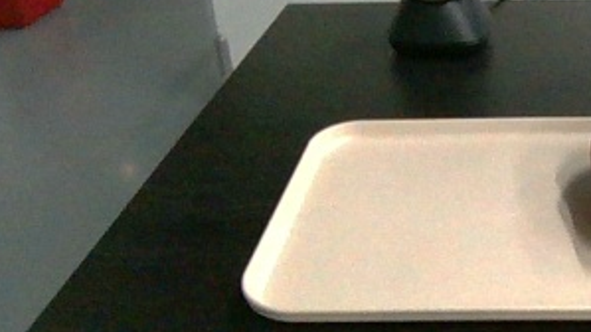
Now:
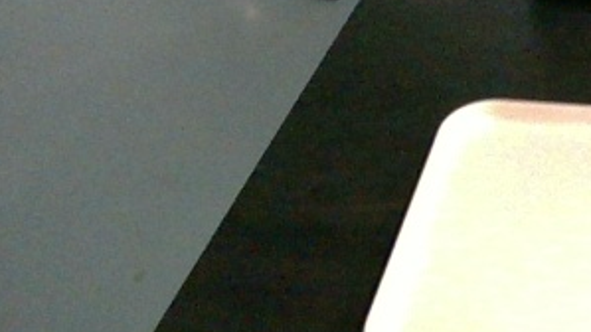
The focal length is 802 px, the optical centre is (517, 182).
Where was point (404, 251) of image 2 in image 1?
[278, 226]
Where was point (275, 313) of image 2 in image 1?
[163, 283]
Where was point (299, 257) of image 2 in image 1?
[184, 243]
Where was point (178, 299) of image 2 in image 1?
[71, 281]
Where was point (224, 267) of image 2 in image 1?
[114, 256]
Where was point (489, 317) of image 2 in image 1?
[354, 267]
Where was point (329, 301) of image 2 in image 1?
[212, 270]
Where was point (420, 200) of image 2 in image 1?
[292, 191]
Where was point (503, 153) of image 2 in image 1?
[365, 159]
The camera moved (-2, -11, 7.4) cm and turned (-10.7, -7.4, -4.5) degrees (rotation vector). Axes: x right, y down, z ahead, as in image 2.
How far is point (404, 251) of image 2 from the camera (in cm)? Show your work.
Match in image 1: (278, 226)
Lens distortion: small
Corrected for the turn = (278, 226) rotated by (10.7, 7.4, 4.5) degrees = (389, 62)
Disparity in y = 62 − 251 = -189 px
Pixels from centre = 62 − 182 = -120 px
Depth = (focal length × move down − pixels from centre × move ahead) / disparity = (802 × (-11) − (-120) × 7.4) / (-189) = (-8822 − (-888)) / (-189) = -7934 / (-189) = 42.0 cm
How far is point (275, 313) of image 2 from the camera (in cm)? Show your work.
Match in image 1: (163, 283)
Lens distortion: small
Corrected for the turn = (163, 283) rotated by (10.7, 7.4, 4.5) degrees = (281, 109)
Disparity in y = 109 − 313 = -204 px
Pixels from centre = 109 − 182 = -73 px
Depth = (focal length × move down − pixels from centre × move ahead) / disparity = (802 × (-11) − (-73) × 7.4) / (-204) = (-8822 − (-540.2)) / (-204) = -8281.8 / (-204) = 40.6 cm
